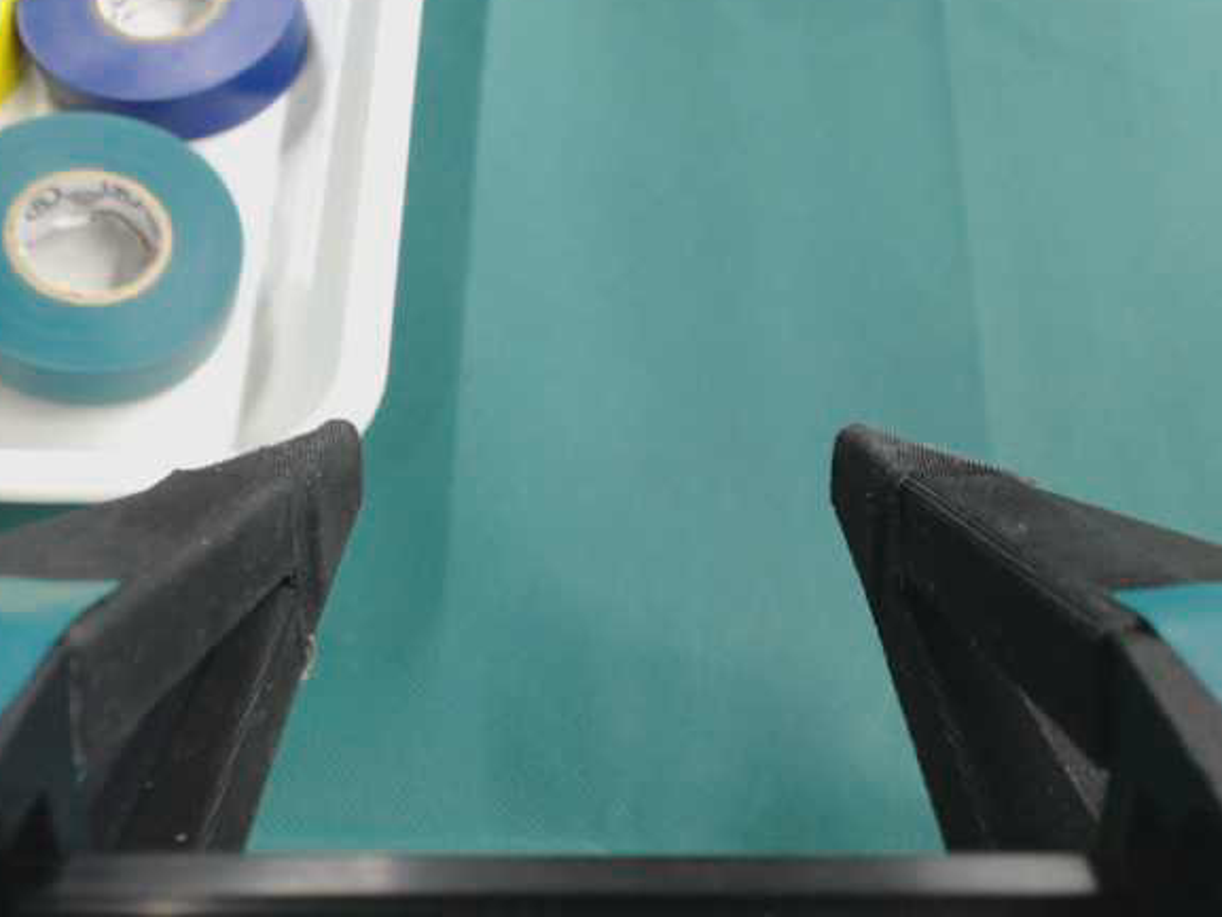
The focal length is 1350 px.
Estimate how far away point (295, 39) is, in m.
0.368
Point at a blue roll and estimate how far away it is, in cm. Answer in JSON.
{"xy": [162, 11], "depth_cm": 37.4}
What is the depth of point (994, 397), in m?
0.330
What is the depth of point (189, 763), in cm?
12.9
